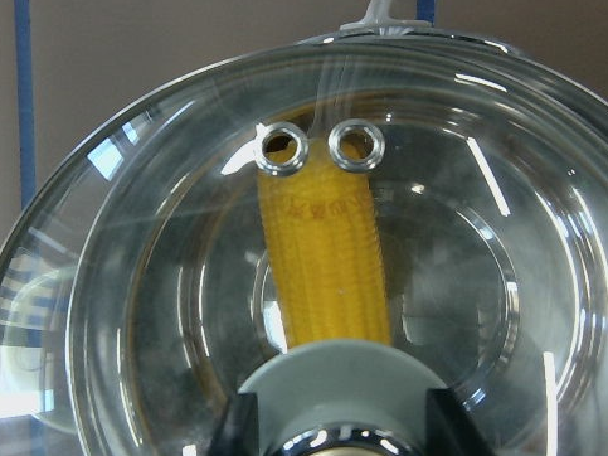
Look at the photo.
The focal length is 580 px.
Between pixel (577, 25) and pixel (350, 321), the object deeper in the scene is pixel (577, 25).
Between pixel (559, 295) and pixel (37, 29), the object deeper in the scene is pixel (37, 29).
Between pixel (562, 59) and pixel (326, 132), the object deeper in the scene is pixel (562, 59).
